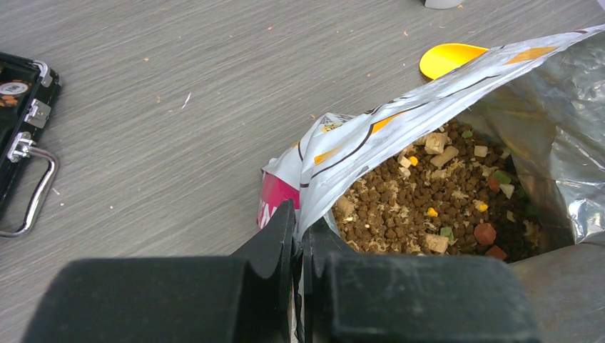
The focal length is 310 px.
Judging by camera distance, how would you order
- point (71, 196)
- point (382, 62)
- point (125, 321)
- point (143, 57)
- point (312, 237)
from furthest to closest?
1. point (382, 62)
2. point (143, 57)
3. point (71, 196)
4. point (312, 237)
5. point (125, 321)

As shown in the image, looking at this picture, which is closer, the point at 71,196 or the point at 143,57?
the point at 71,196

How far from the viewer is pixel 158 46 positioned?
16.41 inches

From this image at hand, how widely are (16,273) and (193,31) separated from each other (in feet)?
1.181

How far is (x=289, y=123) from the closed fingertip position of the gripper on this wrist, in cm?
27.7

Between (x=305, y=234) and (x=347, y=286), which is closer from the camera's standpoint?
(x=347, y=286)

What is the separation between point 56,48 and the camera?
0.400m

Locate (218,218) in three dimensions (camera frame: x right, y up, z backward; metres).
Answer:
(-0.102, -0.057, -0.376)

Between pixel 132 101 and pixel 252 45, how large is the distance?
0.578 feet

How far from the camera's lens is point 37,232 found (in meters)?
0.350

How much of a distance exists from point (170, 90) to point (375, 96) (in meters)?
0.280

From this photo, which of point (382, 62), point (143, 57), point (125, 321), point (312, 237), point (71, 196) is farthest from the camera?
point (382, 62)

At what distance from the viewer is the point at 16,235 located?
336 millimetres

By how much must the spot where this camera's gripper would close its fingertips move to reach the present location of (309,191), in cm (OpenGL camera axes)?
(0.6, 1.1, 3.3)

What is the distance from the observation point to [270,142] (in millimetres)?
404

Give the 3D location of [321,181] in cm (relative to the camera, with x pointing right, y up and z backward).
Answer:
(0.7, -0.4, -11.5)

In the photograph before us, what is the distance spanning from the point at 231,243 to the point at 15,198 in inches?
9.99

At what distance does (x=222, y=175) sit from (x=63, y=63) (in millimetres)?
256

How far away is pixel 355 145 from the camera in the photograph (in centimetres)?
12.0

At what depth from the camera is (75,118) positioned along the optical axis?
15.08 inches

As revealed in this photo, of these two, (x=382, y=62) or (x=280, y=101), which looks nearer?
(x=280, y=101)

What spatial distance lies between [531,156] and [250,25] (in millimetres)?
380

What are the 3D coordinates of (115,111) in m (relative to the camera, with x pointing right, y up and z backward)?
(-0.239, 0.076, -0.391)

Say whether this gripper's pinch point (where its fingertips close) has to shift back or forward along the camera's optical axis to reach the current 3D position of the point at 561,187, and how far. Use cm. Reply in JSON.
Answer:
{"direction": "forward", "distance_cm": 5.2}

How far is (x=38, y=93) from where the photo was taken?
0.349 m

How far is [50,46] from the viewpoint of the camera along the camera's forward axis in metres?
0.400

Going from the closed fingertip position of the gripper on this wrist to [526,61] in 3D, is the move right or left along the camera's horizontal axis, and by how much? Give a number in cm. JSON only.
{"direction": "right", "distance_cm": 8.8}
